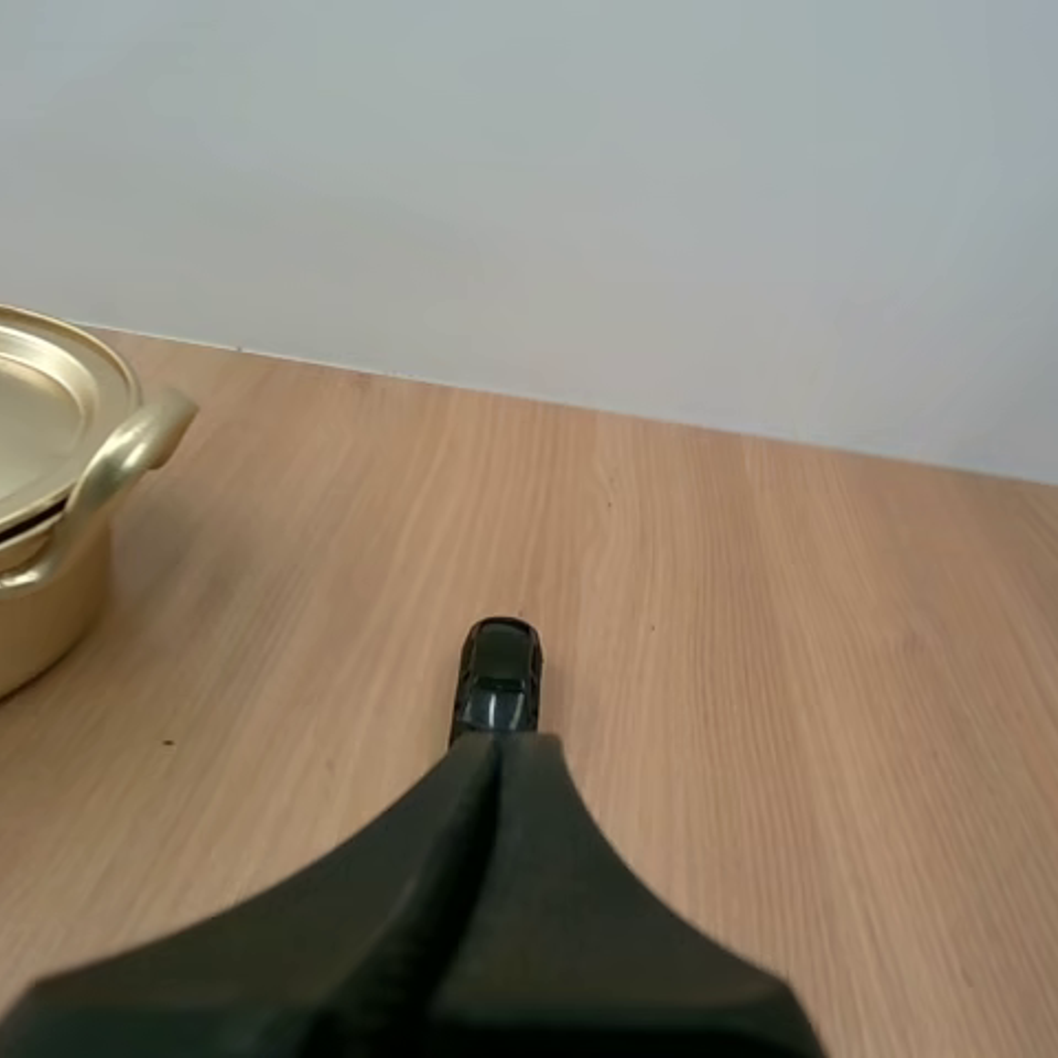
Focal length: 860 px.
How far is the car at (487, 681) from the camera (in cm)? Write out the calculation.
Actual size ~ 2.6 cm
Endpoints: (459, 679), (540, 685)
Size in the image = sqrt((540 - 459)**2 + (685 - 679)**2) = 81 px
Distance = focal length * actual size / size in the image = 860 * 2.6 / 81 = 27.6 cm
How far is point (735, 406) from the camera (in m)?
0.48
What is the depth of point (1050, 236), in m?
0.43
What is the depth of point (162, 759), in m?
0.25
